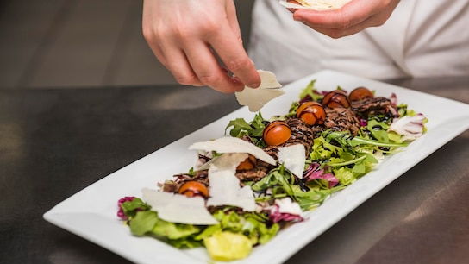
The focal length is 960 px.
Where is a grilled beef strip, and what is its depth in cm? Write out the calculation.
Pixel: (371, 106)
Edge pixels: (352, 108), (390, 103)
Size in the image = sqrt((390 - 352)**2 + (108 - 103)**2) = 38 px
Physical size ~ 3.7 cm
Distance = focal length * physical size / size in the image = 960 * 3.7 / 38 = 93.5 cm
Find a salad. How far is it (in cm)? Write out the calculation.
Pixel: (272, 172)
Edge pixels: (133, 234), (407, 107)
Size in the image = sqrt((407 - 133)**2 + (234 - 107)**2) = 302 px
Physical size ~ 25.1 cm
Distance = focal length * physical size / size in the image = 960 * 25.1 / 302 = 79.8 cm
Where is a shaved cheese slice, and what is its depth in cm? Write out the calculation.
Pixel: (233, 147)
Edge pixels: (190, 145), (275, 160)
Size in the image = sqrt((275 - 190)**2 + (160 - 145)**2) = 86 px
Physical size ~ 7.1 cm
Distance = focal length * physical size / size in the image = 960 * 7.1 / 86 = 79.3 cm
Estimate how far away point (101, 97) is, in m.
1.033
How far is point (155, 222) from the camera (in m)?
0.726
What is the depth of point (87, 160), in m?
0.901
